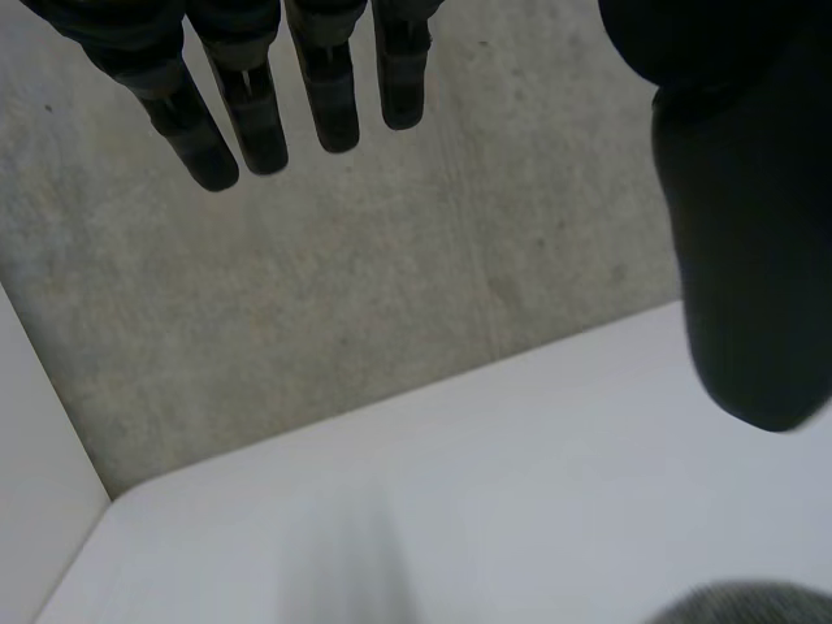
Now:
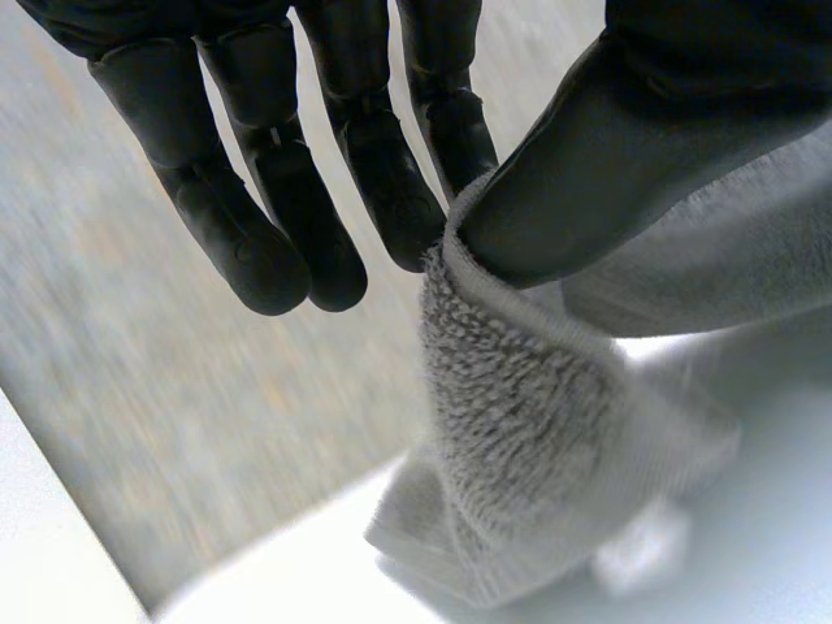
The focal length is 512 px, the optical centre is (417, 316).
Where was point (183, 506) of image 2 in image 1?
[154, 409]
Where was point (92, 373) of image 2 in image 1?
[85, 273]
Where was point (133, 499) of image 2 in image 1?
[107, 394]
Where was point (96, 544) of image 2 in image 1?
[69, 427]
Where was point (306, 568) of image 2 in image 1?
[259, 489]
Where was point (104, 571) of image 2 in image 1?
[74, 453]
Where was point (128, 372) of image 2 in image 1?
[119, 278]
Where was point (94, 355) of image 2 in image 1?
[89, 256]
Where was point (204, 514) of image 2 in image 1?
[172, 419]
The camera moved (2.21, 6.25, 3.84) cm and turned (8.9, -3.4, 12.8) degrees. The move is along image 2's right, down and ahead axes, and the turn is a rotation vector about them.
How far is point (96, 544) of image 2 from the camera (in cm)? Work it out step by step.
In image 1: (69, 427)
Lens distortion: small
With the camera's turn undone = (69, 427) rotated by (-8.9, 3.4, -12.8) degrees = (135, 582)
Shift in x = 135 − 96 = 39 px
Pixels from centre = 135 − 417 = -282 px
Depth = (focal length × move right − pixels from centre × move ahead) ÷ shift = (512 × 2.21 − (-282) × 3.84) ÷ 39 = (1131.52 − (-1082.88)) ÷ 39 = 2214.4 ÷ 39 = 56.8 cm
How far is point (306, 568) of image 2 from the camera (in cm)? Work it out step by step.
In image 1: (259, 489)
Lens distortion: small
With the camera's turn undone = (259, 489) rotated by (-8.9, 3.4, -12.8) degrees = (335, 609)
Shift in y = 609 − 568 = 41 px
Pixels from centre = 609 − 316 = 293 px
Depth = (focal length × move down − pixels from centre × move ahead) ÷ shift = (512 × 6.25 − 293 × 3.84) ÷ 41 = (3200 − 1125.12) ÷ 41 = 2074.88 ÷ 41 = 50.6 cm
